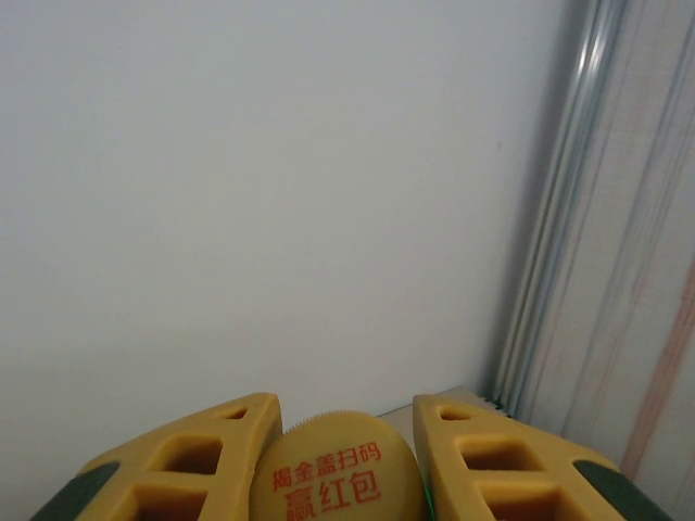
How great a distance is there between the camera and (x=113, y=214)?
485 millimetres

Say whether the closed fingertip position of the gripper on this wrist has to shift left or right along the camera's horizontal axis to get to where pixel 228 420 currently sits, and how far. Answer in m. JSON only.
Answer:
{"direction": "left", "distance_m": 0.022}

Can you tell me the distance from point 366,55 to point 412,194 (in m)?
0.230

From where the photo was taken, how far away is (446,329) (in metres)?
0.867

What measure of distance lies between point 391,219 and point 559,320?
41.4 centimetres

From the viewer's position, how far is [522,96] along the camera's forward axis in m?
0.772

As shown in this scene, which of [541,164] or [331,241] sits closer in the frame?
[331,241]

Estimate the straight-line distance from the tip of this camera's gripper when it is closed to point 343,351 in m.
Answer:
0.656

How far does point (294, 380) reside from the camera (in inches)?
27.54

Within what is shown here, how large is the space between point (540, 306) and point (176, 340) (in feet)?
2.259

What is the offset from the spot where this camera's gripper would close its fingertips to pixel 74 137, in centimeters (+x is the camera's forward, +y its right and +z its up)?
(35.0, -28.5, 16.2)

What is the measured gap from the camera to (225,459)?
65 millimetres

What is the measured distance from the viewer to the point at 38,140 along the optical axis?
0.428 m

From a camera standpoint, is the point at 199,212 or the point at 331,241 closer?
the point at 199,212

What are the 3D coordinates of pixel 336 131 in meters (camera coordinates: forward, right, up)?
(0.600, -0.010, 0.178)

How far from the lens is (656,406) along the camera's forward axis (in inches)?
27.47

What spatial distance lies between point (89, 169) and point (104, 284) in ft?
0.447

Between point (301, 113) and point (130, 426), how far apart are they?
485mm

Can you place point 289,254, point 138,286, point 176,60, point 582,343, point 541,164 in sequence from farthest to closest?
1. point 541,164
2. point 582,343
3. point 289,254
4. point 138,286
5. point 176,60

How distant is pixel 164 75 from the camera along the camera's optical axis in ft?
1.537

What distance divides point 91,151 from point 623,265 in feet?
2.669

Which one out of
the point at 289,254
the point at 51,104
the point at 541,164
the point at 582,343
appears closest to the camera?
the point at 51,104

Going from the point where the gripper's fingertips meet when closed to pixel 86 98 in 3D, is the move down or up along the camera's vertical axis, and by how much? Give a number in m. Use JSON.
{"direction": "up", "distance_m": 0.201}

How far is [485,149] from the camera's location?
765 millimetres

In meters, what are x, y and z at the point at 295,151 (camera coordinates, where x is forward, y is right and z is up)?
(0.578, -0.064, 0.145)

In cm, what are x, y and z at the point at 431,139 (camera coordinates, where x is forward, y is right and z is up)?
(69.3, 14.5, 19.4)
